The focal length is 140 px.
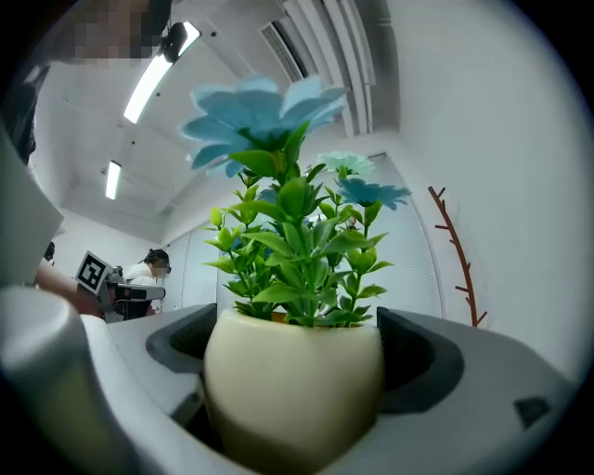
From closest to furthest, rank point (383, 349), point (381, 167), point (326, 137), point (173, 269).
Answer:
point (383, 349), point (381, 167), point (326, 137), point (173, 269)

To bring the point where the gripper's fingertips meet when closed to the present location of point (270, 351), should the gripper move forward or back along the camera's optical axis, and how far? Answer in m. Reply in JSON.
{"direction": "back", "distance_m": 0.051}

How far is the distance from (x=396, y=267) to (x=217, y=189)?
2.436 metres

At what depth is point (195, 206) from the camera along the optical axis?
2177 millimetres

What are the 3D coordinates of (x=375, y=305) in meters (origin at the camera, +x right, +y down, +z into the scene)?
(0.512, 0.450, 0.797)

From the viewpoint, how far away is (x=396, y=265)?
80.8cm

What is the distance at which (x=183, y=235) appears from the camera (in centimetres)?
209.8

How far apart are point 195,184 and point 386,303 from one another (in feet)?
10.593

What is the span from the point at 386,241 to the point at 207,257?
1.928m

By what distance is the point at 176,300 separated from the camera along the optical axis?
5.573 feet

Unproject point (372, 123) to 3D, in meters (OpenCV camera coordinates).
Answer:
(0.839, -1.263, 1.197)

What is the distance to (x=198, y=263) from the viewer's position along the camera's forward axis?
1.672 metres

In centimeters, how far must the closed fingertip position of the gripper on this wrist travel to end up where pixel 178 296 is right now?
257.7

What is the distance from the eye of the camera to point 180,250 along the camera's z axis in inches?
78.61

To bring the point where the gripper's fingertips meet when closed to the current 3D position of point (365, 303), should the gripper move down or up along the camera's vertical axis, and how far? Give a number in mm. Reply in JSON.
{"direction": "down", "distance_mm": 391}

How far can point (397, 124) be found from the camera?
1.038m

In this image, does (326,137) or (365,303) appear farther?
(326,137)

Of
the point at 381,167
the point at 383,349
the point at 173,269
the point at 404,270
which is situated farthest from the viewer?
the point at 173,269

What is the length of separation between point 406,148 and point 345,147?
58.6cm

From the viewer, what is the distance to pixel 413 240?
799mm

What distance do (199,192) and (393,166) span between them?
300.1cm

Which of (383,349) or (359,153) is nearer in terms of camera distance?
(383,349)

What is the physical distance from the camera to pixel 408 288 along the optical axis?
0.735 metres

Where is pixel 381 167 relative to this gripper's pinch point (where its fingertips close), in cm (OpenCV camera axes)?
(74.8, -66.4, 93.9)

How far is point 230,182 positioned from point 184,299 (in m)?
1.854

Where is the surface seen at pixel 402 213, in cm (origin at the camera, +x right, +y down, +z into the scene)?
(76.7, -17.0, 87.7)

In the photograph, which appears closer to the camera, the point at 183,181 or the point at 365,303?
the point at 365,303
